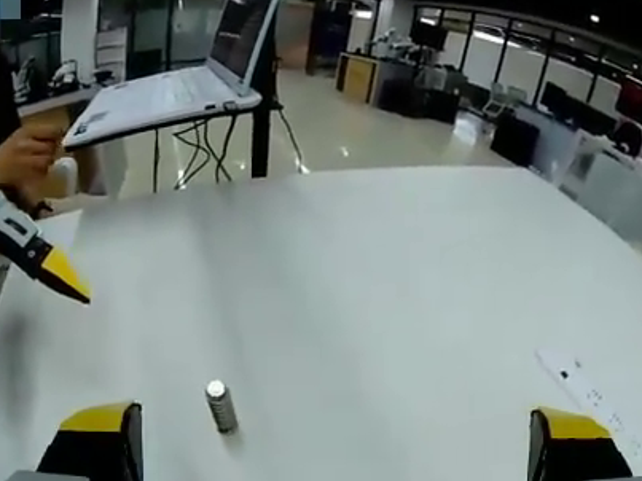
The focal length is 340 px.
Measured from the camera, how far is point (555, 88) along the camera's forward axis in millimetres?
3671

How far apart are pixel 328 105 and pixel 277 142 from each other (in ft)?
6.201

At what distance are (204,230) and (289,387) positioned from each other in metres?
0.246

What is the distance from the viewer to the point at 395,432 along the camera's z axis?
0.225 metres

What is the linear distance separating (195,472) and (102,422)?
0.500ft

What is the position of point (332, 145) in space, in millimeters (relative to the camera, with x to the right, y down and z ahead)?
(106, -929, 3215)

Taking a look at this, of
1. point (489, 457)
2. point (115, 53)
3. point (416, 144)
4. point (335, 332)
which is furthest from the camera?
point (115, 53)

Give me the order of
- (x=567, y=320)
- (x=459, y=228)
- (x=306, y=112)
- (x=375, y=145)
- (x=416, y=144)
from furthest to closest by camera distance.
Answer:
(x=306, y=112) > (x=416, y=144) > (x=375, y=145) > (x=459, y=228) > (x=567, y=320)

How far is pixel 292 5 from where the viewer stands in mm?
5146

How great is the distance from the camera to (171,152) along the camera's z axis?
2714 millimetres

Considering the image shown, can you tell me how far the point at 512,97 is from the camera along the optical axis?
4.732m

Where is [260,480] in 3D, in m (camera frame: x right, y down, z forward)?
(-0.042, 0.161, 0.184)

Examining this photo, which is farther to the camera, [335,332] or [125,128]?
[125,128]

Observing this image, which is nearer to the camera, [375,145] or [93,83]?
[93,83]

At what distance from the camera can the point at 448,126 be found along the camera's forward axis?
4.784 meters

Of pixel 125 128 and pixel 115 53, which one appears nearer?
pixel 125 128

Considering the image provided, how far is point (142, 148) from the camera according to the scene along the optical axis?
2.697 meters

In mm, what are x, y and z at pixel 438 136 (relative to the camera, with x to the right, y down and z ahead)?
(1562, -1419, 4187)

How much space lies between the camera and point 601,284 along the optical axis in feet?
1.406

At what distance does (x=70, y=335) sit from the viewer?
9.94 inches

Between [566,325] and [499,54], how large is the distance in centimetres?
625.1

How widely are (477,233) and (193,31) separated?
6.359 metres

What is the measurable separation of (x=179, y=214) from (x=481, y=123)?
5.688 metres
